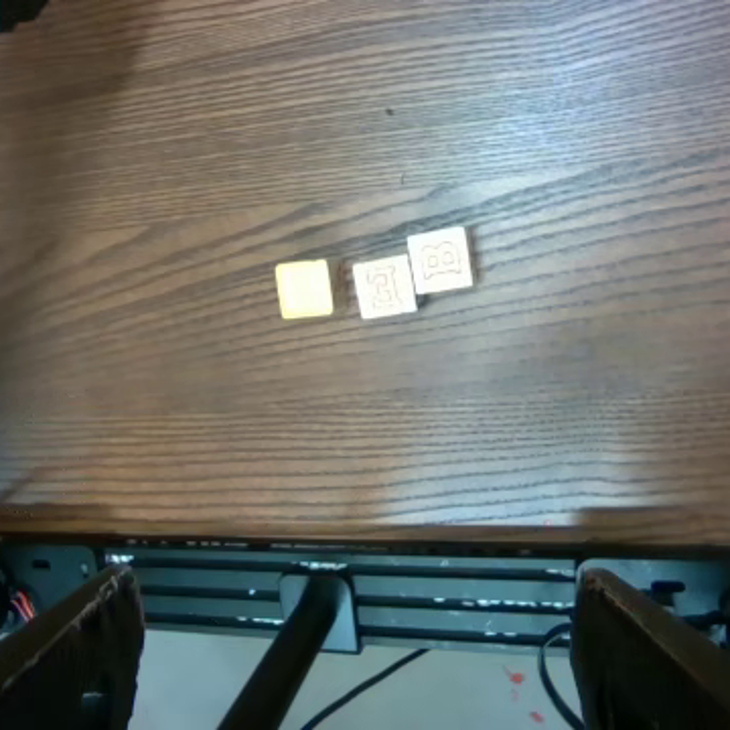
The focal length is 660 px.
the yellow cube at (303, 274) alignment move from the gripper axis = left: 2.9 cm and down: 3.3 cm
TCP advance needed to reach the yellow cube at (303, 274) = 27.0 cm
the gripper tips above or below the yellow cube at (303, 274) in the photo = below
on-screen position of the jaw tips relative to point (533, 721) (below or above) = above
